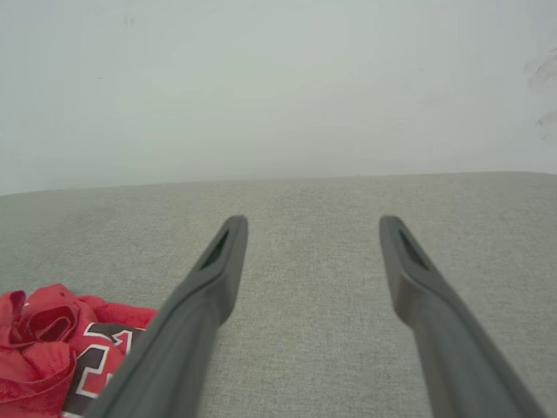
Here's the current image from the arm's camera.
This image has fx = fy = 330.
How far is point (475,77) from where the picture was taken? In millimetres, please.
549
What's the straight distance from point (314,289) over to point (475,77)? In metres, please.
0.506
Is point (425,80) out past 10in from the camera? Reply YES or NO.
YES
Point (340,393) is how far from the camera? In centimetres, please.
22.6
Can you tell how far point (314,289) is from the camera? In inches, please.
11.9
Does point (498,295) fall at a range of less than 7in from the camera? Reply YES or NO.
NO
